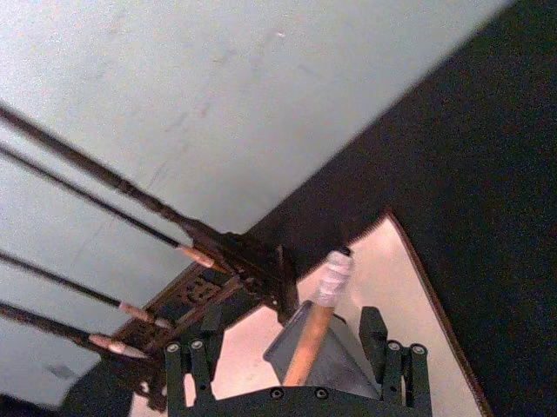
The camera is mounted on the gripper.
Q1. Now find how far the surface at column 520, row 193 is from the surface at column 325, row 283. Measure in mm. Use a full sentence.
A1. The vector from the surface at column 325, row 283 to the surface at column 520, row 193 has a length of 160 mm.

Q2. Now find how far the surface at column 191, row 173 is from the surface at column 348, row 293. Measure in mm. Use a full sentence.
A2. The vector from the surface at column 348, row 293 to the surface at column 191, row 173 has a length of 269 mm.

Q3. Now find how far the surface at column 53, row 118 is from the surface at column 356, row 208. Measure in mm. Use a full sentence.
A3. The vector from the surface at column 356, row 208 to the surface at column 53, row 118 has a length of 369 mm.

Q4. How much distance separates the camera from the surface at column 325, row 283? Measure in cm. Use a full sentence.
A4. From where the picture was taken, the surface at column 325, row 283 is about 19.6 cm away.

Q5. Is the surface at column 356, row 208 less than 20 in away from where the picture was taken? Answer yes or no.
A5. yes

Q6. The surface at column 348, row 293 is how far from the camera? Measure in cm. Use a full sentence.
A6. In this image, the depth of the surface at column 348, row 293 is roughly 31.1 cm.

